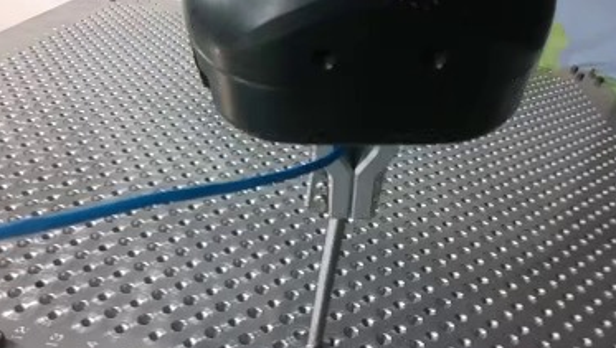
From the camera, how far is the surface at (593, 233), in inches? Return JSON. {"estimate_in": 16.6}
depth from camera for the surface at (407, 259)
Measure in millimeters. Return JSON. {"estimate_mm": 364}
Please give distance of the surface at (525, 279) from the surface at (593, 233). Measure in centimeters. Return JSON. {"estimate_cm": 10.4}
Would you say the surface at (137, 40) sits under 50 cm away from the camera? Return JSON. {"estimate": false}
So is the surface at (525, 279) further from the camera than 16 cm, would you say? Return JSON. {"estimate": true}
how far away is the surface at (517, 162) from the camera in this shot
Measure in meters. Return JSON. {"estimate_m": 0.510}
